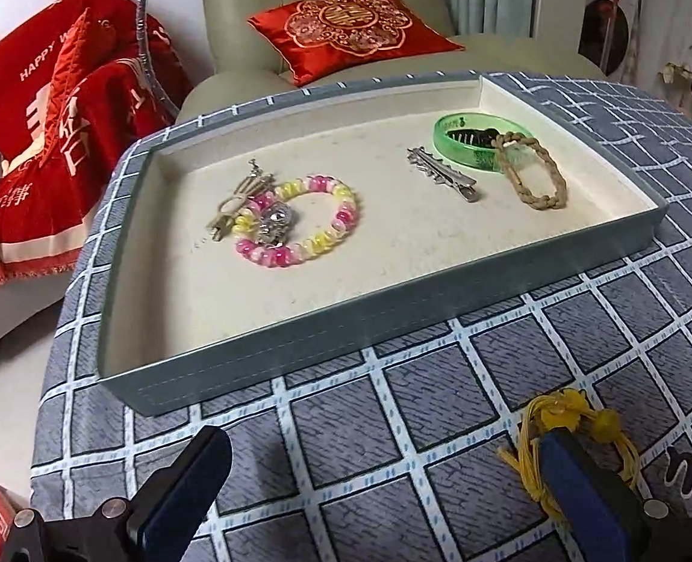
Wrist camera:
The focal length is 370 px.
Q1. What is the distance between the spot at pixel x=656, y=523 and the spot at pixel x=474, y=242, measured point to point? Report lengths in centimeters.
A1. About 15.4 cm

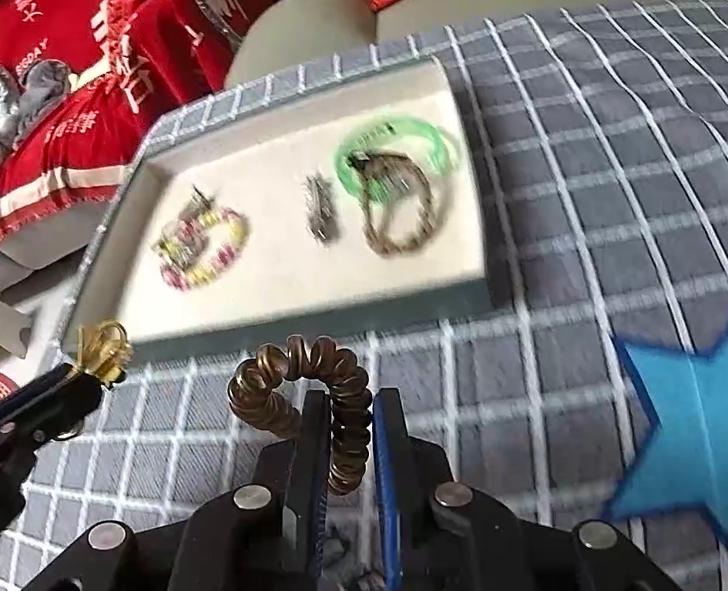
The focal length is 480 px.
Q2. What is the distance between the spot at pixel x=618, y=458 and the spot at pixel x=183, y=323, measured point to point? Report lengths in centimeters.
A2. About 26.7 cm

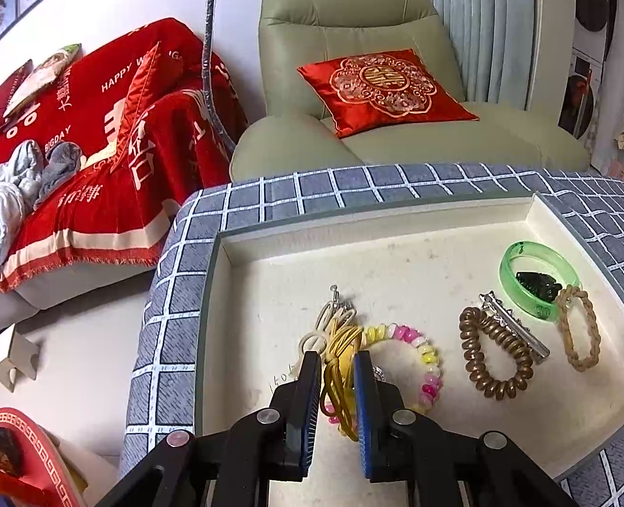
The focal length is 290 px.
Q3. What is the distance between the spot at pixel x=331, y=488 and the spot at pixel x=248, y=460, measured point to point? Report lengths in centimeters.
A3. About 8.6 cm

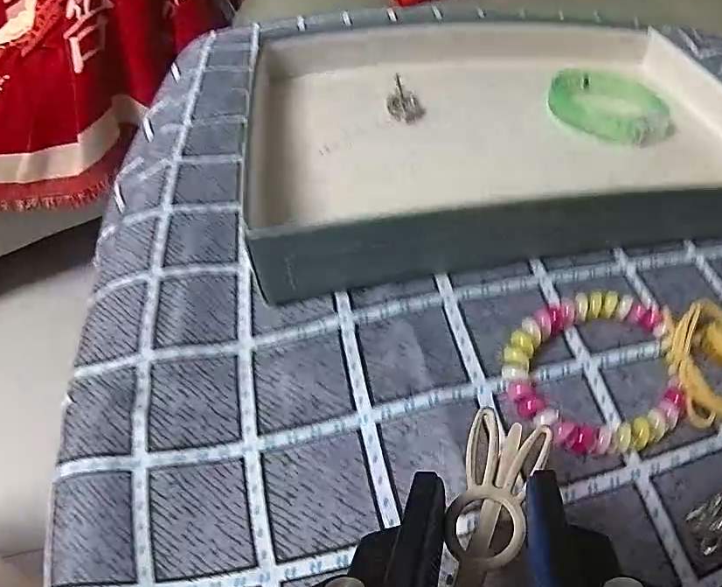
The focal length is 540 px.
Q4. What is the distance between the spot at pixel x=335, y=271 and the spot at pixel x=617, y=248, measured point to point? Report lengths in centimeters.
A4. About 11.9 cm

